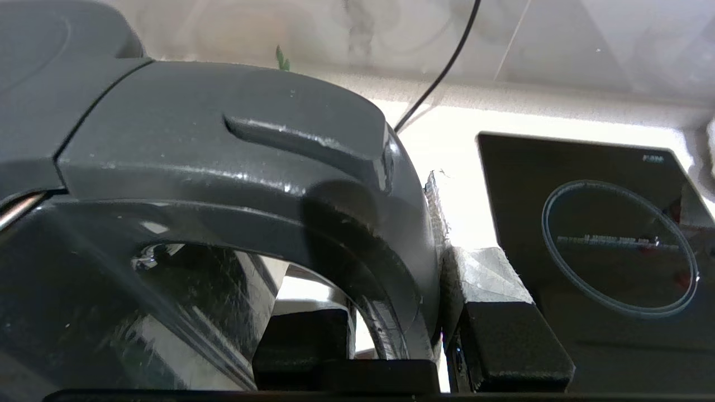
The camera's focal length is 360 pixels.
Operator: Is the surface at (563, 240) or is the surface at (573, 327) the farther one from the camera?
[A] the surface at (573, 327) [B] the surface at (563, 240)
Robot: [B] the surface at (563, 240)
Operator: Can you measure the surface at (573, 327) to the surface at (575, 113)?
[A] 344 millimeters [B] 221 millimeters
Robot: [A] 344 millimeters
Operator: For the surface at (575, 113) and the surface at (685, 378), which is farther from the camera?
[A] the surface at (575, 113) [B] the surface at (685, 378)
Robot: [A] the surface at (575, 113)
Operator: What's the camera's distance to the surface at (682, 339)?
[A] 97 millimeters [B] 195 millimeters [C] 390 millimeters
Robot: [C] 390 millimeters
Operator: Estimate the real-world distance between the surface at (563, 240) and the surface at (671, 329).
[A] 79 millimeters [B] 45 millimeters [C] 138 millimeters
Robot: [C] 138 millimeters
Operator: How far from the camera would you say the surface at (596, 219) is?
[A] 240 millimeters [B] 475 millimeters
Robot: [B] 475 millimeters
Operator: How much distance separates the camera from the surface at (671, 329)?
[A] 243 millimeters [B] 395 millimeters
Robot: [B] 395 millimeters
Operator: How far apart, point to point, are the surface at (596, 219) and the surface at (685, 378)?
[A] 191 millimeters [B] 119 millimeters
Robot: [A] 191 millimeters
